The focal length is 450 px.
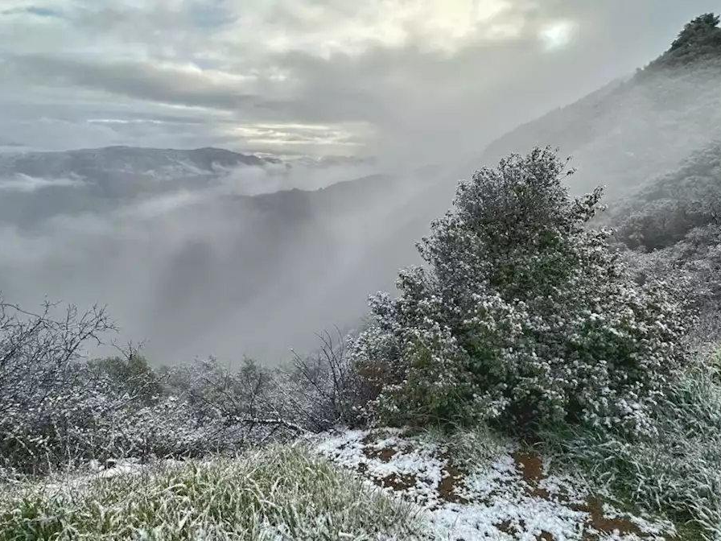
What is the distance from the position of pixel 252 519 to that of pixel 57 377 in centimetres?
579

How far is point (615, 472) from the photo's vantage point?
4759mm

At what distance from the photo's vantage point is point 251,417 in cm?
724

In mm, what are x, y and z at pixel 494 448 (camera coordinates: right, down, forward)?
(1466, 1960, 5124)

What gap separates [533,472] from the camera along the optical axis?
16.0 feet

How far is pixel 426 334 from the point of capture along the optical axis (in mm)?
5411

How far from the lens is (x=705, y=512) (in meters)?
4.20

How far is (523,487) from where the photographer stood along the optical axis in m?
4.66

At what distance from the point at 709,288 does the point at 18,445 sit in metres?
16.3

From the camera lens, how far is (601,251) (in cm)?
668

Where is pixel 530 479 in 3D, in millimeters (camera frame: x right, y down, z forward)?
(1730, 2139, 4777)

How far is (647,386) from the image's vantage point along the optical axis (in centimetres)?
555

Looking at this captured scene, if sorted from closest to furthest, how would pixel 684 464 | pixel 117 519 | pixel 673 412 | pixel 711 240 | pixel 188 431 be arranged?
pixel 117 519 < pixel 684 464 < pixel 673 412 < pixel 188 431 < pixel 711 240

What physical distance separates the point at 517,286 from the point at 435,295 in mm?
1079

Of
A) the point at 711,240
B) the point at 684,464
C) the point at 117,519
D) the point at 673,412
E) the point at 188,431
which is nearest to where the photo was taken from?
the point at 117,519

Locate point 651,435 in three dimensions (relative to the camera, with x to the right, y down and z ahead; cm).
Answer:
(300, 172, 492)

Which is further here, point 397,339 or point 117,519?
point 397,339

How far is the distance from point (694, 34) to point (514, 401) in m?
51.1

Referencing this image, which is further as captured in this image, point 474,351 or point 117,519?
point 474,351

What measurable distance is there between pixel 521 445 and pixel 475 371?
946 mm

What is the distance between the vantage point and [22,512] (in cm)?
339

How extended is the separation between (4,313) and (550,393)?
9.40 meters

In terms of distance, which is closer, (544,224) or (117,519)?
(117,519)
